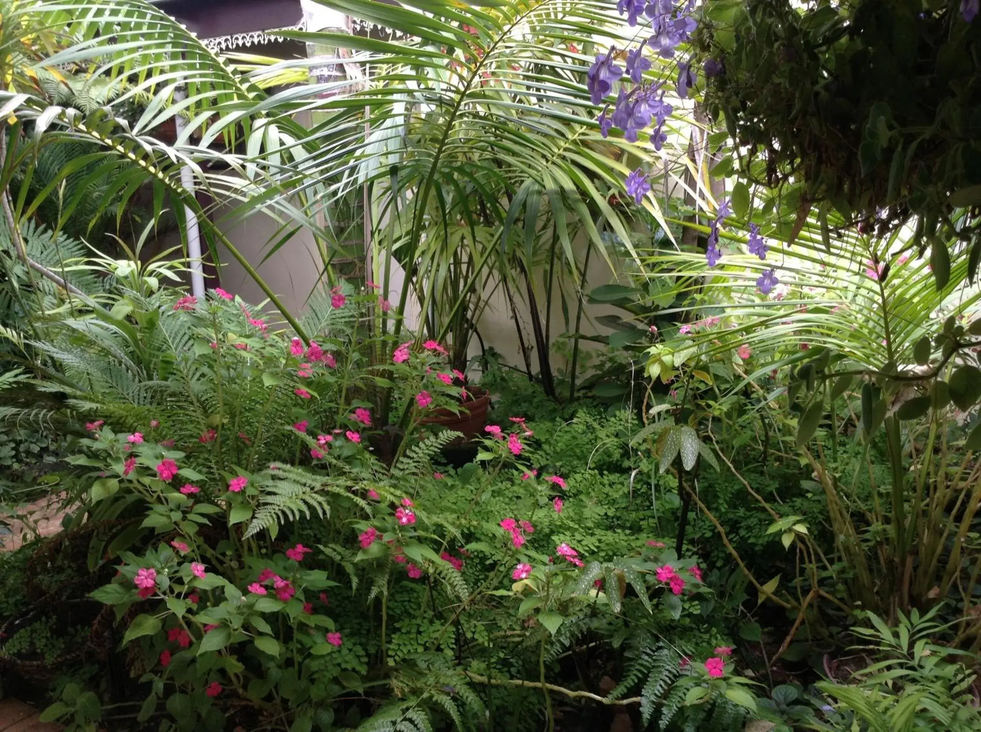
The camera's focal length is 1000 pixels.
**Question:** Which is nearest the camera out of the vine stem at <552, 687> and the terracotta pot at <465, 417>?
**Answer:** vine stem

